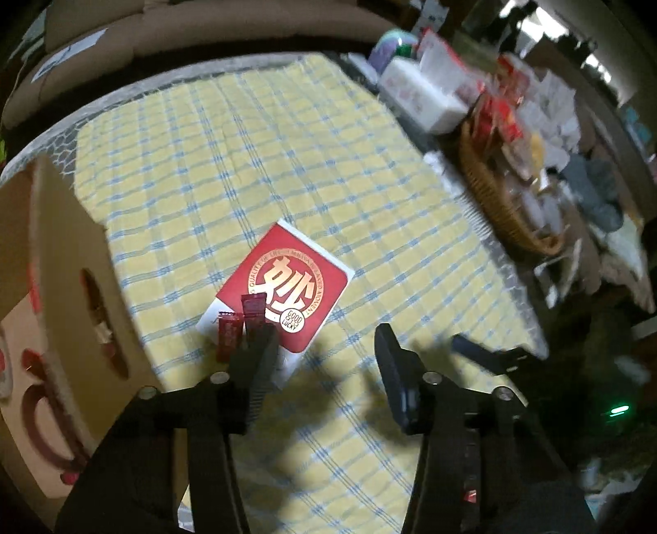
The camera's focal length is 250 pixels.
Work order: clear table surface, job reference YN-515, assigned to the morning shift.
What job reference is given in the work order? YN-515
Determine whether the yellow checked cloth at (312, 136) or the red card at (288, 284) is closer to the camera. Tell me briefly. The red card, by the look of it.
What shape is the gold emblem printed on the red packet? A circle
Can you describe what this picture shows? Black gripper fingers reach over a table with a yellow and blue checked cloth, where a red and white packet and small red sachets lie, with a cardboard box on the left and a cluttered basket on the right.
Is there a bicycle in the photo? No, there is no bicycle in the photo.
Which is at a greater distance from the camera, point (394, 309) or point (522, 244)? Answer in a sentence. Point (522, 244), it's more distant.
